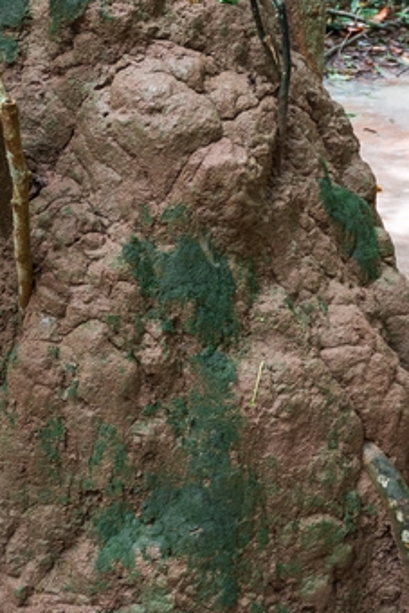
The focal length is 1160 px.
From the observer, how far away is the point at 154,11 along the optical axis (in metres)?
2.40

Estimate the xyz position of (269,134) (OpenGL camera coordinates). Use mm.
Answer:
(132, 348, -2414)

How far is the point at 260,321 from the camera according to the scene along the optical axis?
2390mm

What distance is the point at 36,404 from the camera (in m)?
2.36

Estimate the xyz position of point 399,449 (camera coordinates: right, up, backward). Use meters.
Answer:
(0.42, -0.31, -2.49)

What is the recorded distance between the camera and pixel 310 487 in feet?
7.74

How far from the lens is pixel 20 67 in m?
2.46

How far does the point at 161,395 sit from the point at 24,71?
734mm

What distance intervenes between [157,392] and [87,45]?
719 mm

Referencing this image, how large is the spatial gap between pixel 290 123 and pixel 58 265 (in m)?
0.60

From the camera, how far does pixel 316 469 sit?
236cm

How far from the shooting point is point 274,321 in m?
2.39

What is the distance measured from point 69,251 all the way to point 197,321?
11.7 inches

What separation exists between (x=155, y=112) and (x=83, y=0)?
11.6 inches

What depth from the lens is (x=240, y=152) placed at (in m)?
2.33

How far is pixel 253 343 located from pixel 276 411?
0.50ft

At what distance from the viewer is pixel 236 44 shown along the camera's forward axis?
245 centimetres

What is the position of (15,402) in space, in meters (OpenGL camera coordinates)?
(-0.39, -0.20, -2.38)
